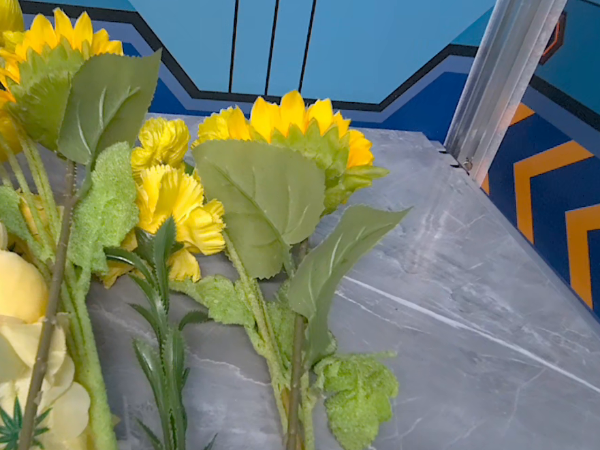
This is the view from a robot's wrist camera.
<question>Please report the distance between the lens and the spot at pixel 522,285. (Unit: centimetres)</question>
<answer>Approximately 32.8 centimetres</answer>
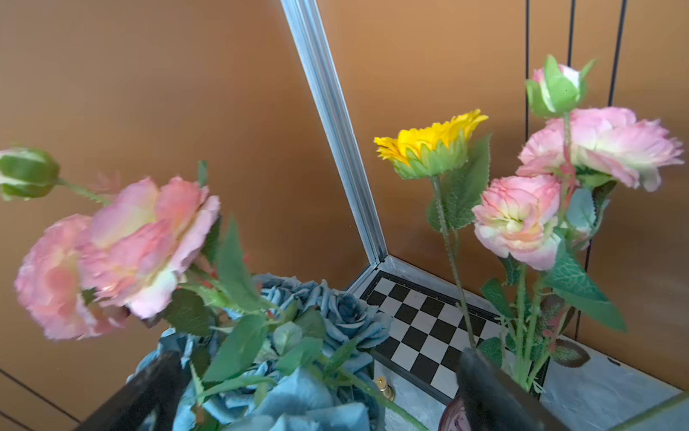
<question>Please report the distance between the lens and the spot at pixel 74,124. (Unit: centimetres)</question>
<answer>Approximately 33.5 centimetres</answer>
